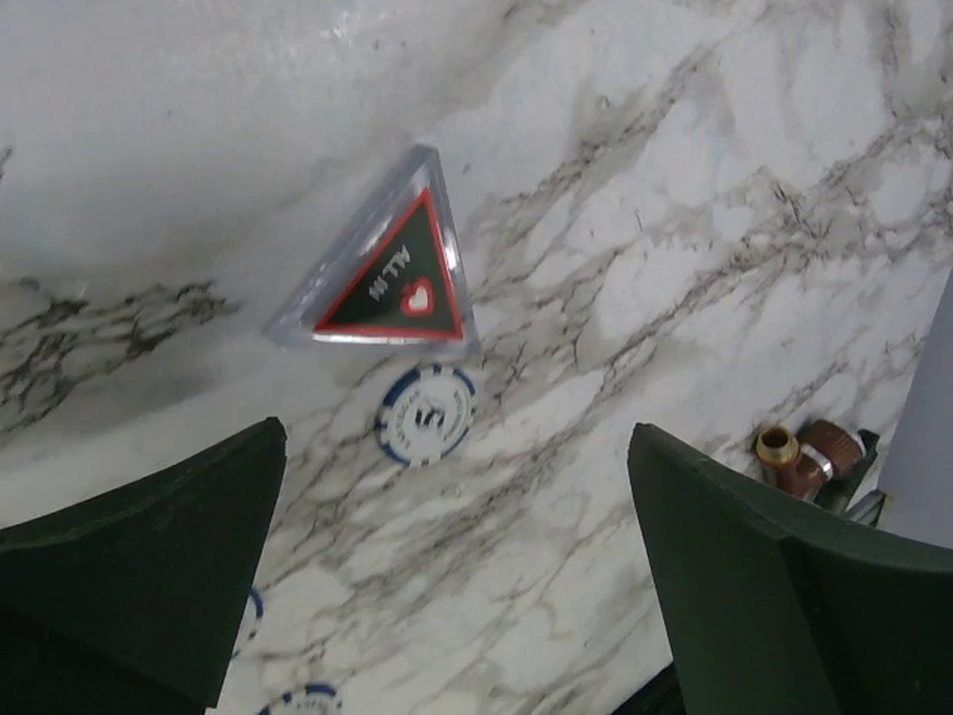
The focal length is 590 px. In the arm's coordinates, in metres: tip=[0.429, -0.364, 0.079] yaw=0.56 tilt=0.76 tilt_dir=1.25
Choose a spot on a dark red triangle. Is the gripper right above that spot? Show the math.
Dark red triangle: pixel (402, 297)
Spot straight below the gripper: (360, 367)
Error right in the picture ≈ 0.012 m
Error up in the picture ≈ 0.024 m
Picture right, in the arm's axes = (cos(yaw), sin(yaw)) = (cos(0.56), sin(0.56)) = (0.847, 0.531)
Picture up, in the arm's axes = (-sin(yaw), cos(yaw)) = (-0.531, 0.847)
Move = error right × picture right + error up × picture up = 0.012 × (0.847, 0.531) + 0.024 × (-0.531, 0.847) = (-0.003, 0.027) m
New position = tip + move = (0.429, -0.364) + (-0.003, 0.027) = (0.426, -0.337) m
Length of the move = √((-0.003)² + 0.027²) = 0.027 m
Lined up (within 0.02 m)? 0.027 ≥ 0.02, so no
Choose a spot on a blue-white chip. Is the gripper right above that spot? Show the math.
Blue-white chip: pixel (425, 417)
Spot straight below the gripper: (360, 367)
Error right in the picture ≈ 0.022 m
Error up in the picture ≈ -0.025 m
Picture right, in the arm's axes = (cos(yaw), sin(yaw)) = (cos(0.56), sin(0.56)) = (0.847, 0.531)
Picture up, in the arm's axes = (-sin(yaw), cos(yaw)) = (-0.531, 0.847)
Move = error right × picture right + error up × picture up = 0.022 × (0.847, 0.531) + (-0.025) × (-0.531, 0.847) = (0.032, -0.009) m
New position = tip + move = (0.429, -0.364) + (0.032, -0.009) = (0.461, -0.373) m
Length of the move = √(0.032² + (-0.009)²) = 0.033 m
Lined up (within 0.02 m)? 0.033 ≥ 0.02, so no
